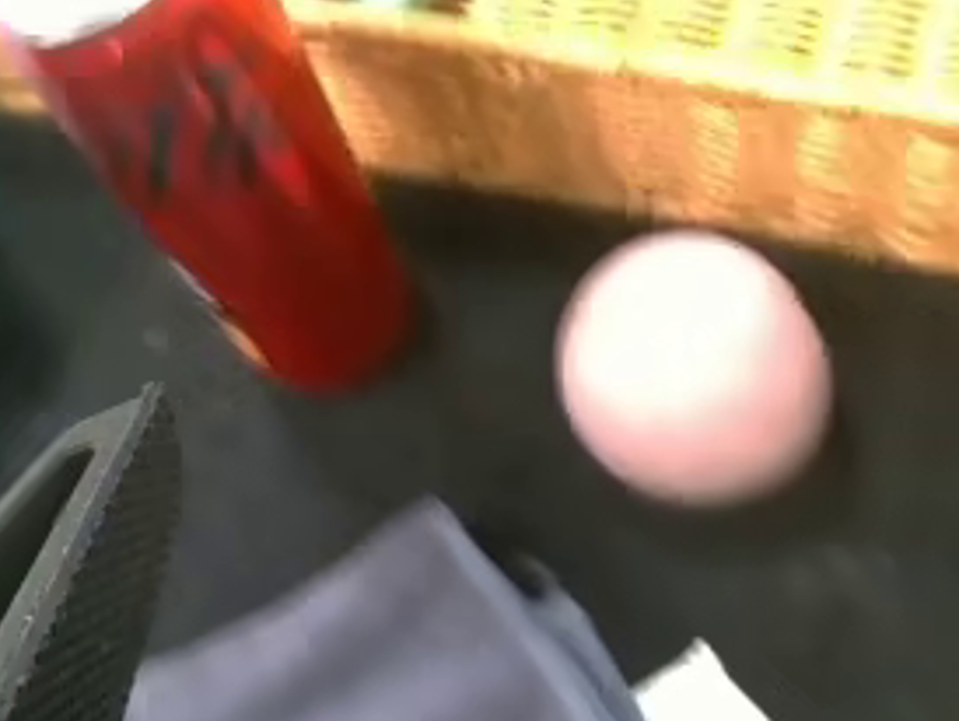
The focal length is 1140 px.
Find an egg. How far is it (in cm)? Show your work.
Pixel: (698, 379)
Edges: (694, 232), (694, 502)
Apparent span = 502 - 232 = 270 px
Physical span: about 6.7 cm
Depth = focal length * physical span / apparent span = 1140 * 6.7 / 270 = 28.3 cm
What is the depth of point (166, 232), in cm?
26.9
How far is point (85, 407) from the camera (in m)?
0.352
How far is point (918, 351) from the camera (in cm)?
30.2
